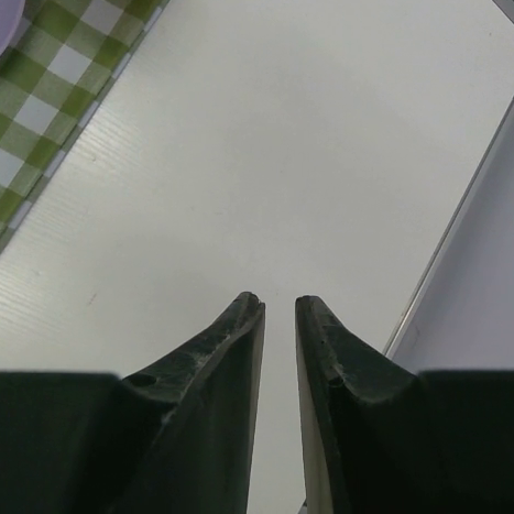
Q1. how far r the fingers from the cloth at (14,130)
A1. approx 29.5 cm

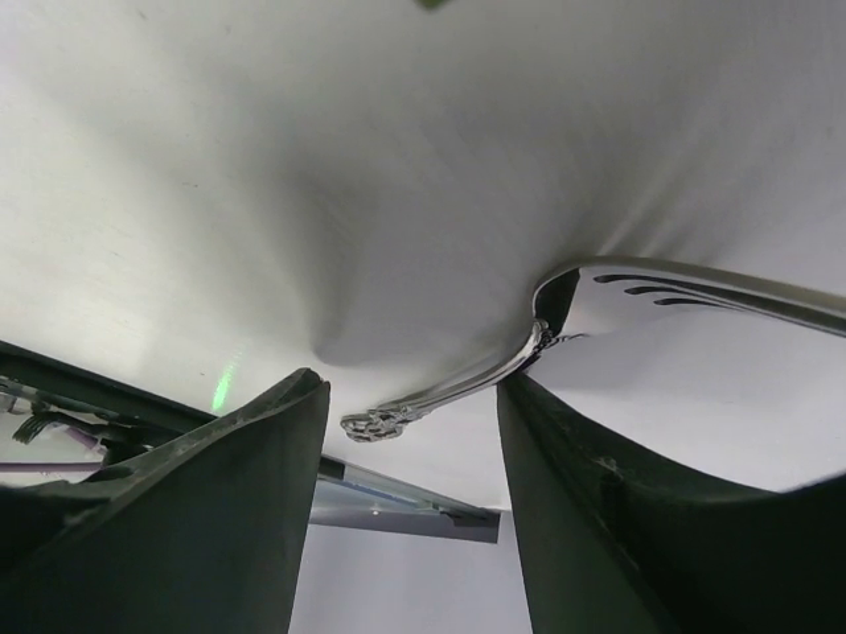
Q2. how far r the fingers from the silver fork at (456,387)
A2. approx 1.6 cm

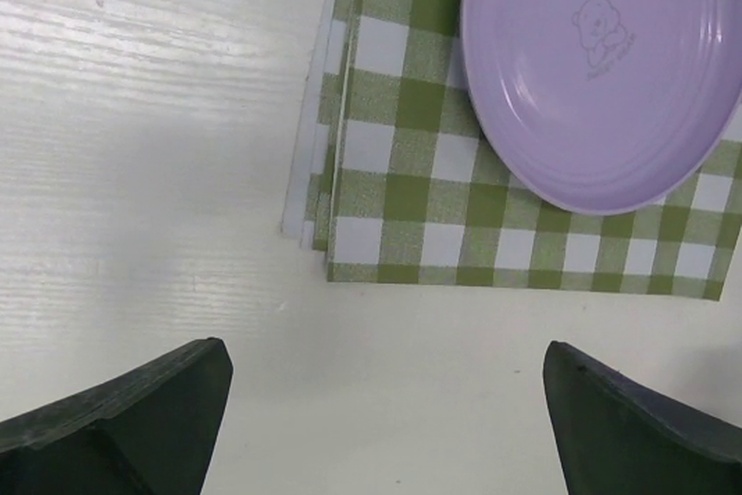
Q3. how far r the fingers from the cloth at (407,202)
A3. approx 15.5 cm

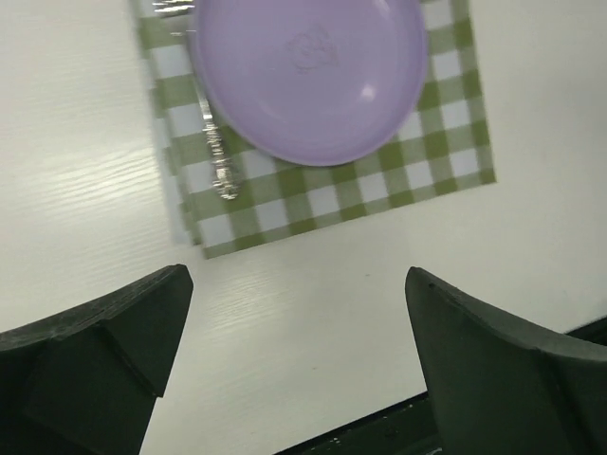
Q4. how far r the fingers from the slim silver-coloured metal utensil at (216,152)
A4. approx 20.1 cm

